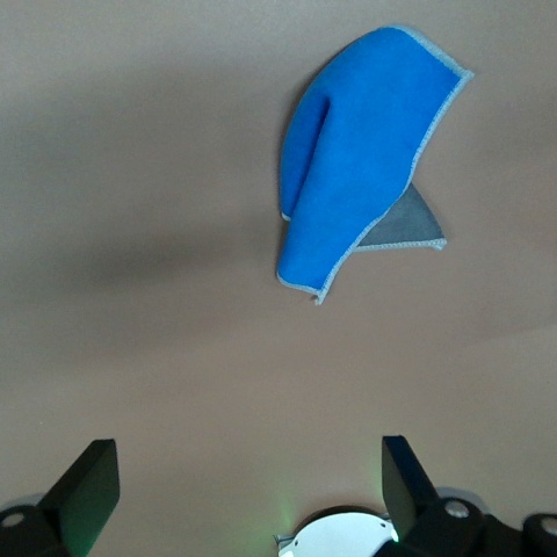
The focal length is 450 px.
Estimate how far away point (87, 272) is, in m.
0.404
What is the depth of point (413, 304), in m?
0.449
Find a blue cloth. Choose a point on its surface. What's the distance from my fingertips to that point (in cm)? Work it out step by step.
Where the fingertips would meet: at (251, 443), depth ≈ 16.4 cm
Blue cloth: at (367, 116), depth ≈ 32.8 cm
Ahead = object depth - fingertip depth = 32.8 - 16.4 = 16.4 cm
Right of the fingertips ≈ 7.4 cm
Down from the fingertips ≈ -18.0 cm
Total distance = √(ahead² + right² + down²) = √(16.4² + 7.4² + (-18.0)²) = 25.5 cm
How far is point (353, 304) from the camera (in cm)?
44.3
